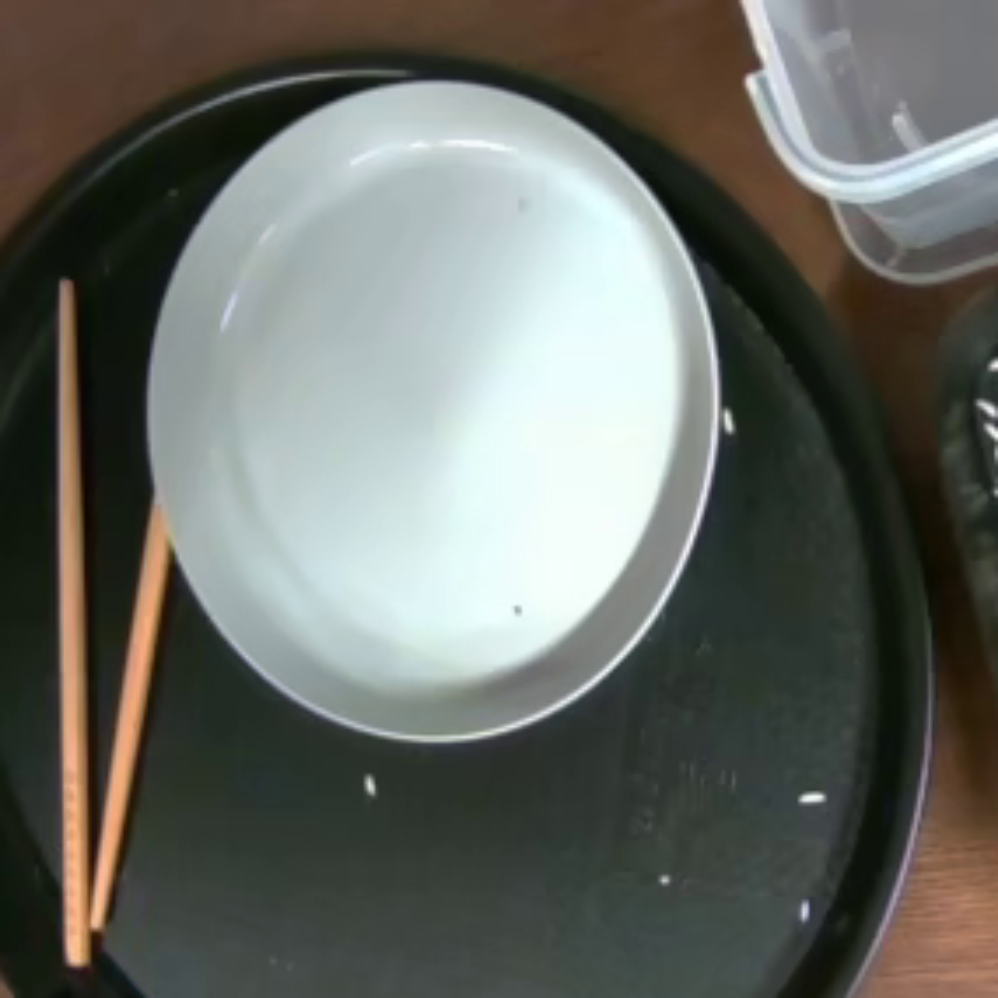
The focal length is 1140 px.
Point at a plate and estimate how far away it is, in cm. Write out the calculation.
Pixel: (435, 400)
Edges: (432, 85), (432, 740)
Size in pixels = 740 − 85 = 655 px
True size ≈ 18.8 cm
Depth = focal length × true size / size in pixels = 1140 × 18.8 / 655 = 32.7 cm
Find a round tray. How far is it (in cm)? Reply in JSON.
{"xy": [484, 964], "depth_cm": 36.1}
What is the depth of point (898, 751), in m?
0.301
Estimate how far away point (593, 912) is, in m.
0.346
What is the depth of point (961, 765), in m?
0.311
